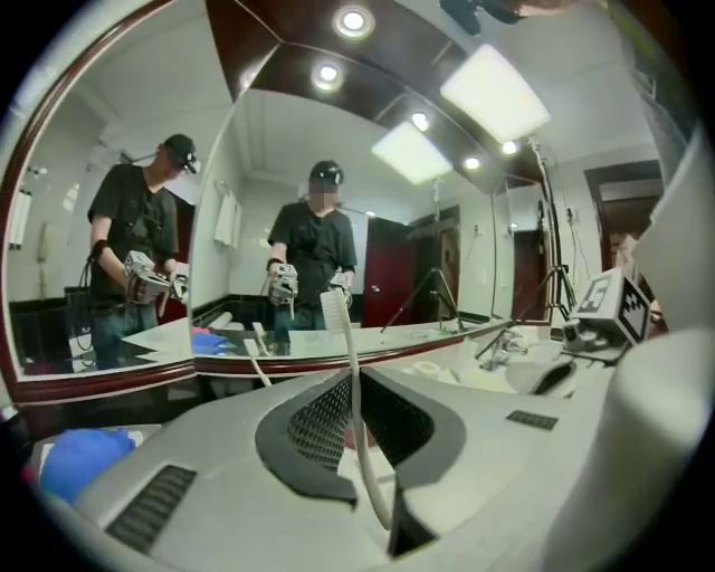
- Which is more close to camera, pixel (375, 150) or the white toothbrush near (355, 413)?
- the white toothbrush near (355, 413)
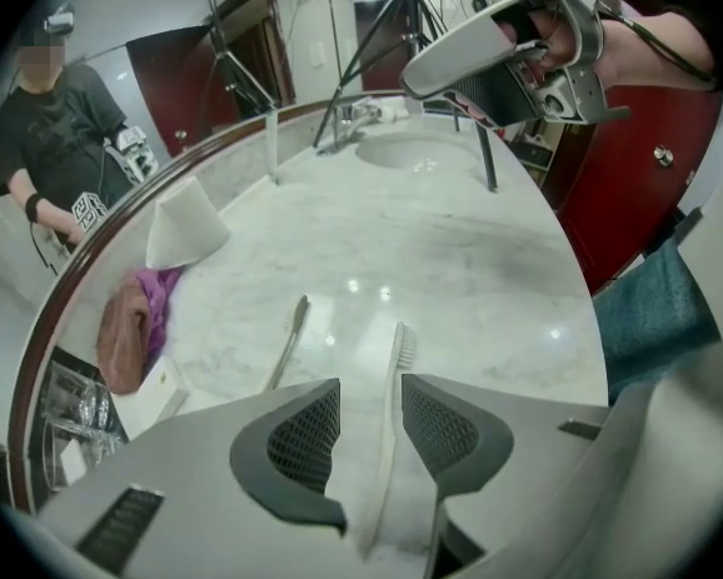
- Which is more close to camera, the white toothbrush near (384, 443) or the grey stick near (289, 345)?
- the white toothbrush
